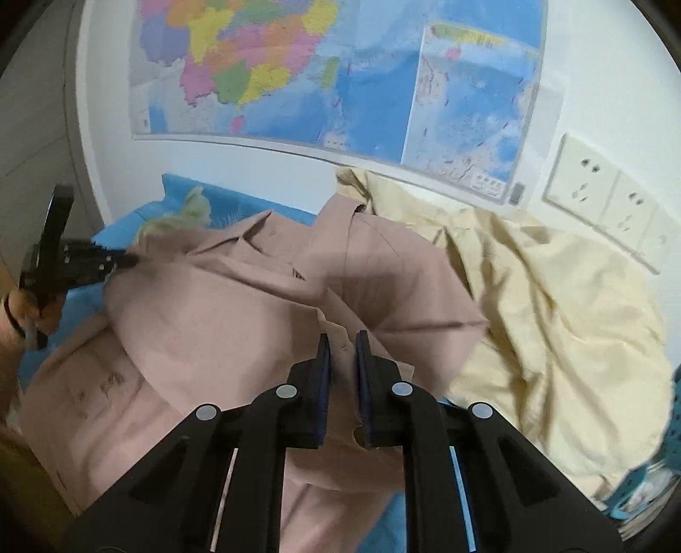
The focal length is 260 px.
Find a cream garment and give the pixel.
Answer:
[553, 297]

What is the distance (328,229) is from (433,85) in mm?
205

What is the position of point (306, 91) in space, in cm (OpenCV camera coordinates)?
(-5.2, -25.6, 29.3)

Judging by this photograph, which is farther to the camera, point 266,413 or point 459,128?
point 459,128

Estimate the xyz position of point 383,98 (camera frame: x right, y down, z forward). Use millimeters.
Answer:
(47, -215, 258)

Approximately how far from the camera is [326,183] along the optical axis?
1.168 ft

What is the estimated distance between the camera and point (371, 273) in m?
0.22

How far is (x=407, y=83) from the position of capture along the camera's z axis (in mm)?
235

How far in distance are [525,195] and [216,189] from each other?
507mm

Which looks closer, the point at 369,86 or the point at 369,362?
the point at 369,362

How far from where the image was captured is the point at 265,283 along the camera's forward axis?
234 mm

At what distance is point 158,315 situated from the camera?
203 millimetres

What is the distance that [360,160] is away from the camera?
1.046ft

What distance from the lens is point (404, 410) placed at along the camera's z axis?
0.07 m

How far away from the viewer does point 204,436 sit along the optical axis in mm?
54

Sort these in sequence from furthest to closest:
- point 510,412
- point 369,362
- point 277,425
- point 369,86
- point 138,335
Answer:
1. point 369,86
2. point 138,335
3. point 510,412
4. point 369,362
5. point 277,425

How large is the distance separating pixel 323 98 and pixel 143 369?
0.37 meters

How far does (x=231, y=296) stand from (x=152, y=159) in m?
0.65
